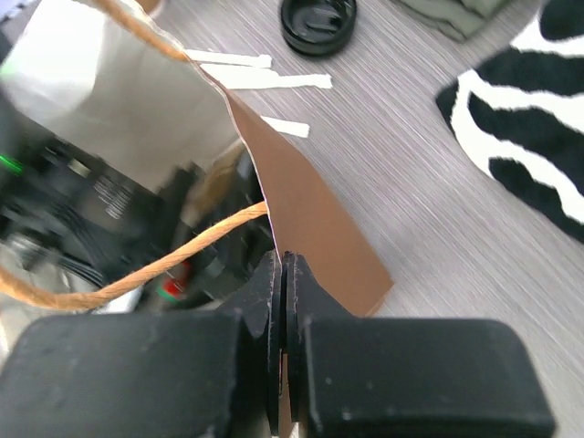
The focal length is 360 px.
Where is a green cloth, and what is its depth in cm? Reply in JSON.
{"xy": [459, 18], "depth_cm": 39.8}
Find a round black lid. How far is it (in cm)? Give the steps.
Pixel: (317, 26)
Opposite edges: (282, 27), (353, 27)
Apparent size = 353 - 282 = 71 px
True size: about 8.1 cm
Depth = focal length * true size / apparent size = 360 * 8.1 / 71 = 41.1 cm
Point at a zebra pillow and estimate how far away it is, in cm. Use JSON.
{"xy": [514, 109], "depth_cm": 35.0}
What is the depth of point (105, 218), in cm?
16.2
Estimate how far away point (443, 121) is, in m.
0.402
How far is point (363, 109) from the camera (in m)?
0.420
